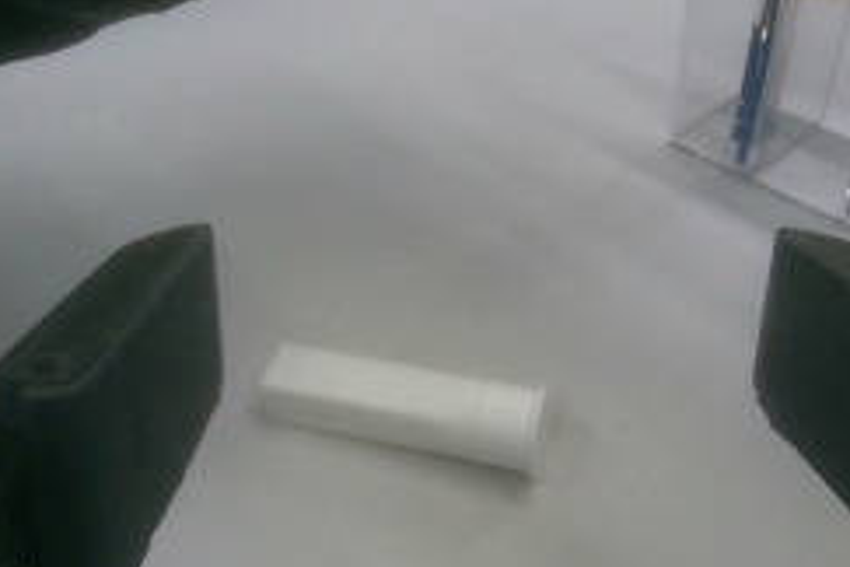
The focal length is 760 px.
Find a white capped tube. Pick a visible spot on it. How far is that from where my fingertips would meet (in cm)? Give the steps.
Where the fingertips would meet: at (479, 261), depth ≈ 11.2 cm
White capped tube: at (407, 407), depth ≈ 22.6 cm
Forward = object depth − fingertip depth = 22.6 − 11.2 = 11.4 cm
Right of the fingertips ≈ -1.2 cm
Down from the fingertips ≈ 5.0 cm
Straight-line distance = √(forward² + right² + down²) = √(11.4² + (-1.2)² + 5.0²) = 12.5 cm
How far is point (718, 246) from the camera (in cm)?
29.6
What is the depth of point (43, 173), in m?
0.377
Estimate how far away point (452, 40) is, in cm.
45.0
